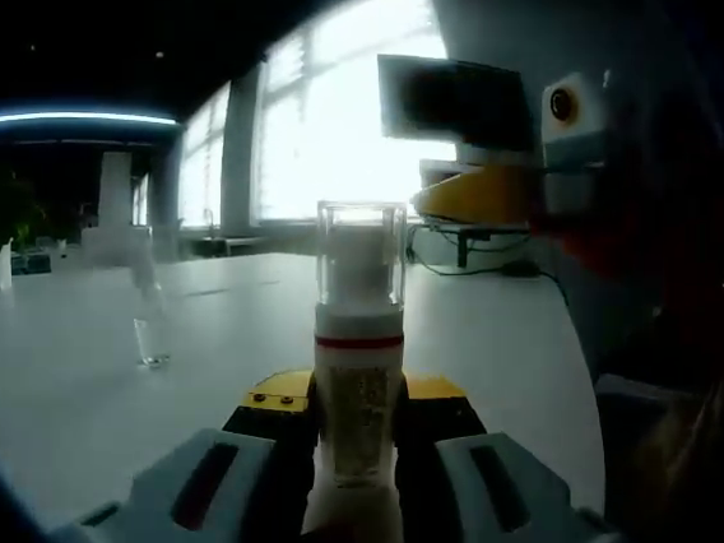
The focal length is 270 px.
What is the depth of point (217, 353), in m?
0.23
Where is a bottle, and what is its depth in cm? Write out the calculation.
Position in the image: (361, 236)
Edges: (314, 343), (401, 345)
Span in pixels = √((401 - 314)² + (345 - 343)²) = 87 px
Real span ≈ 2.8 cm
Distance = focal length · real span / span in pixels = 270 · 2.8 / 87 = 8.7 cm
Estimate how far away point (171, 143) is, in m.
3.67
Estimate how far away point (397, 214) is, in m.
0.08
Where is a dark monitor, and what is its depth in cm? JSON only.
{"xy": [460, 102], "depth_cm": 82.9}
